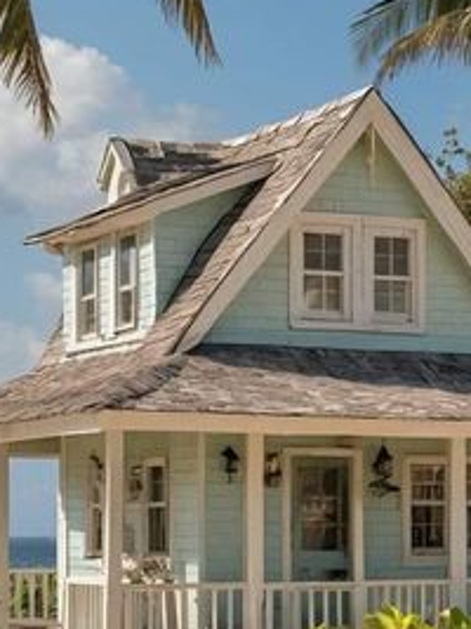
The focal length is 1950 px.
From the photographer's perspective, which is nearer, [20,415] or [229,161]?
[20,415]

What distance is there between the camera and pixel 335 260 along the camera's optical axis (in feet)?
72.6

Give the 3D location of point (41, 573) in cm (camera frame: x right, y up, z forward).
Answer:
(-241, -321, 2427)

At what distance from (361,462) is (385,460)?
47 cm

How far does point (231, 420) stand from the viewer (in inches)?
742

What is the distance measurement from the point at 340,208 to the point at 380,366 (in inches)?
75.3

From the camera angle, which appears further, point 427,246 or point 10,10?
point 427,246

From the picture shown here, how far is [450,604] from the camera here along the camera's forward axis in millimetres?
20300

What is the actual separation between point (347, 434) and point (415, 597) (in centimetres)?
229

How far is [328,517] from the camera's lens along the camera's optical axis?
71.3 feet

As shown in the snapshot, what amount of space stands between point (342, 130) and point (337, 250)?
56.4 inches

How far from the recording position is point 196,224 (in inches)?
885

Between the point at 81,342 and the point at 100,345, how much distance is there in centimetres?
64

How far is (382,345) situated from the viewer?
72.9ft

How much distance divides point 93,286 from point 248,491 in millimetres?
5505

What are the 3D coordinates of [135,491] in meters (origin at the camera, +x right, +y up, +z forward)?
(-1.14, -2.00, 22.16)

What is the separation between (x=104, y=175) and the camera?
24.9 metres

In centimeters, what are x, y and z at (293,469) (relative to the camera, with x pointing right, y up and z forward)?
(63, -170, 2140)

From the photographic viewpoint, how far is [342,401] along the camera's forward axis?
1966 centimetres

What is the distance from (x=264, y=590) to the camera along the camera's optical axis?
63.3ft
